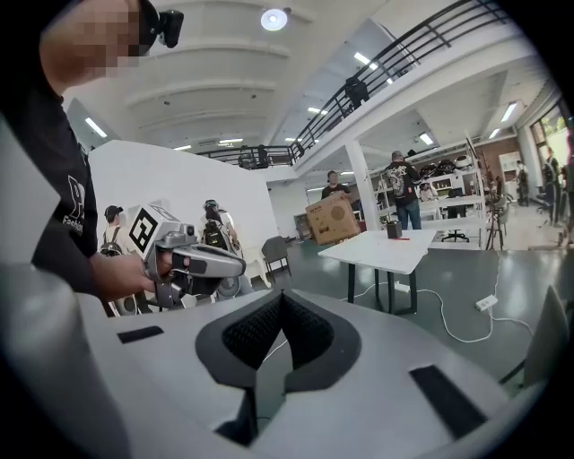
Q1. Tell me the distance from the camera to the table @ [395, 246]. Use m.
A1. 0.74 m.

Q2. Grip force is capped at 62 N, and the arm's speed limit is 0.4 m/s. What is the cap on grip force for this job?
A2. The grip force is capped at 62 N.

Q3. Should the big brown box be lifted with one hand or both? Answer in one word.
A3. Both

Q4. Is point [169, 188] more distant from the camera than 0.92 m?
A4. Yes.

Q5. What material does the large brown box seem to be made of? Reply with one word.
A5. Cardboard

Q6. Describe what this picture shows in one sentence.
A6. A fisheye view past a gripper's jaws shows a bright, spacious workshop with a balcony, where a person in the foreground holds a handheld device with a black-and-white marker and others work in the background.

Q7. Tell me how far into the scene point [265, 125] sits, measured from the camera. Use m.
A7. 5.91 m.

